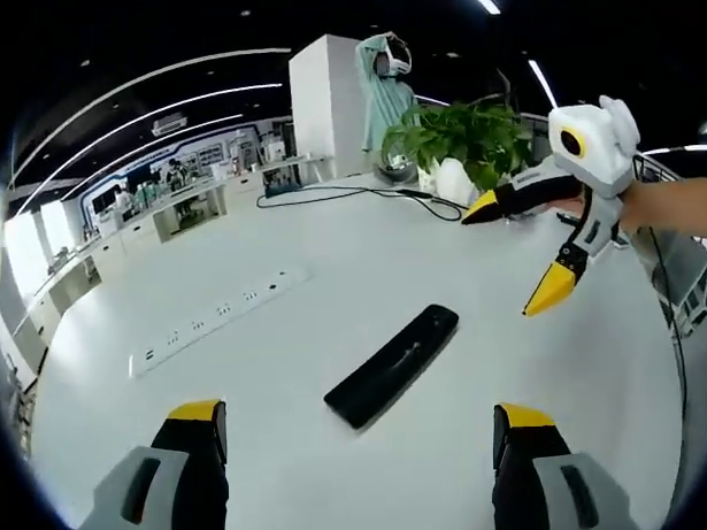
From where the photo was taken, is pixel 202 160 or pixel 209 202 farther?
pixel 202 160

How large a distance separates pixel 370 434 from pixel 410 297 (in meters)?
0.170

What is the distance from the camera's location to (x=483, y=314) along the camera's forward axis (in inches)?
9.48

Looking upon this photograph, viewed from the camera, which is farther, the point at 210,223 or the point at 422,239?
the point at 210,223

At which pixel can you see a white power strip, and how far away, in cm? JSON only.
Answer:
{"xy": [217, 320], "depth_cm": 27.6}

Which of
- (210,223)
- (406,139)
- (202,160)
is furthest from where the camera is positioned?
(202,160)

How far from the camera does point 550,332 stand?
0.651 ft

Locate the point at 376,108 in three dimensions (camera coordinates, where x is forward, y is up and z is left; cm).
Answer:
(124.1, 94.4, -12.7)

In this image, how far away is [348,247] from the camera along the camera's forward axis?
412 millimetres

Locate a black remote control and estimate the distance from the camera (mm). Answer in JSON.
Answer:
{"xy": [392, 365], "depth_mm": 187}

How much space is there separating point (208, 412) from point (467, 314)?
0.832ft

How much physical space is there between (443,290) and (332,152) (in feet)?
9.662

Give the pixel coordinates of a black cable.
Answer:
(415,194)

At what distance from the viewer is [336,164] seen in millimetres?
2869

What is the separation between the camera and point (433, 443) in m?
0.133

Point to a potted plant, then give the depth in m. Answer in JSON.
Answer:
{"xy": [465, 133], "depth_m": 0.455}

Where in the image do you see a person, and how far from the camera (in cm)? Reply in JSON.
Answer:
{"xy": [384, 87], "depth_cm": 120.6}

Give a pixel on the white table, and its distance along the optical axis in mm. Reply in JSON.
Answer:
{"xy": [269, 450], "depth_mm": 136}

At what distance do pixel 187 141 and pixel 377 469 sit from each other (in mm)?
5574

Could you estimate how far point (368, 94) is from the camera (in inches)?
48.09

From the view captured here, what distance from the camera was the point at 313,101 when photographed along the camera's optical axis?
2.700 meters

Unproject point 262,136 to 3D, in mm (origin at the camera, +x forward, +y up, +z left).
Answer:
(4196, 2634, 1842)

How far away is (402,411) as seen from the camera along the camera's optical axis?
0.161 metres
